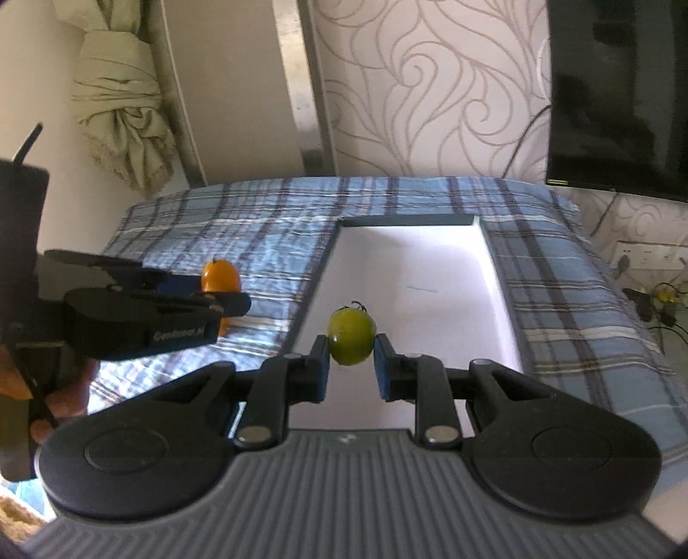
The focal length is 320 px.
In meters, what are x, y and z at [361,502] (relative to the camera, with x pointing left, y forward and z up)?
(-0.002, 0.038, -0.036)

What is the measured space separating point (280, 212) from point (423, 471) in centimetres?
50.8

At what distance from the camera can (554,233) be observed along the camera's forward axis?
367 millimetres

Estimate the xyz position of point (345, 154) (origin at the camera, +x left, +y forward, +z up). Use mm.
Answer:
(9, 679, 244)

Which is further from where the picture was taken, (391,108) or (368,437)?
(391,108)

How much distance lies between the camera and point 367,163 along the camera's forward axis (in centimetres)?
68.2

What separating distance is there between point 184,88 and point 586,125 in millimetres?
855

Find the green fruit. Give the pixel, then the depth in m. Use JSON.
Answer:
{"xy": [351, 338], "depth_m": 0.138}

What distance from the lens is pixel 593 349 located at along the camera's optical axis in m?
0.211

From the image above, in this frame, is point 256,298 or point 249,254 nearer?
point 256,298

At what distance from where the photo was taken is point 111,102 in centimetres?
49.3

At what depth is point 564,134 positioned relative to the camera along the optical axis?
0.460m

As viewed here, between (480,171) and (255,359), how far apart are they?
58.8 cm

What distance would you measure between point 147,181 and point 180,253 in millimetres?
332

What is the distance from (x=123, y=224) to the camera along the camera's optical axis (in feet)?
2.033

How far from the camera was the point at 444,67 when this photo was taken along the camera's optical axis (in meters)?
0.517

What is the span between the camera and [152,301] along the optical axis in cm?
13.6
